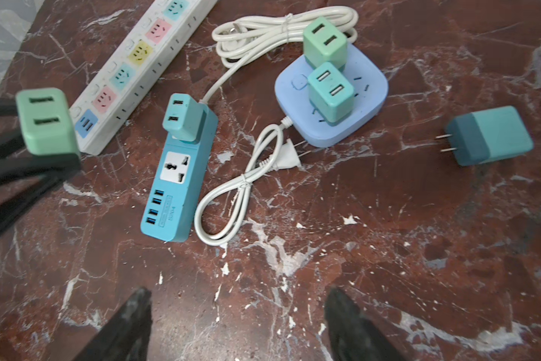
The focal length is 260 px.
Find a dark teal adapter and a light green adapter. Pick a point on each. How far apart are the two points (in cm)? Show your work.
Dark teal adapter: pixel (487, 135), depth ≈ 22.4 cm
Light green adapter: pixel (323, 42), depth ≈ 24.4 cm
Gap across the image ≈ 16.0 cm
Depth gap = 24.4 − 22.4 = 2.0 cm
Distance = √(gap across the image² + depth gap²) = √(16.0² + 2.0²) = 16.1 cm
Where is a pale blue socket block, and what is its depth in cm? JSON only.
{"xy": [365, 98], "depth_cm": 26.3}
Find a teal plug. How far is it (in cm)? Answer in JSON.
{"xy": [182, 116], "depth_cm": 27.4}
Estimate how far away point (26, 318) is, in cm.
35.4
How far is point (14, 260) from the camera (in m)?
0.391
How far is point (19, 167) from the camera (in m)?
0.147
